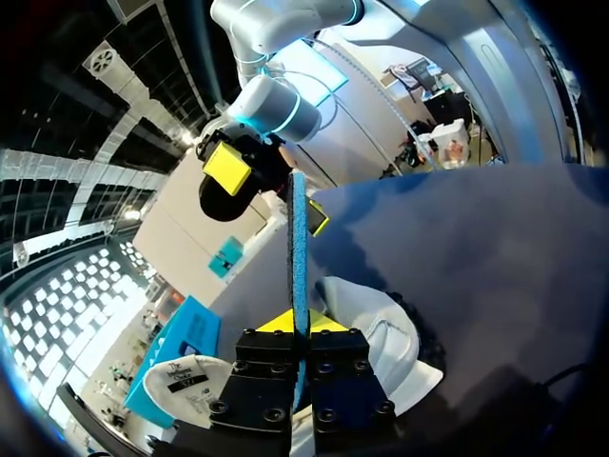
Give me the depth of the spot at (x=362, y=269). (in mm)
Its depth is about 297 millimetres.
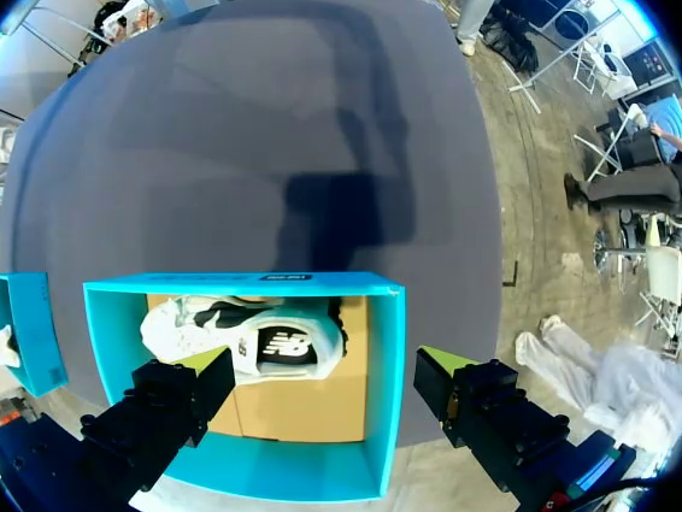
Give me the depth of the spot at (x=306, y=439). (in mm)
Its depth is about 346 millimetres.
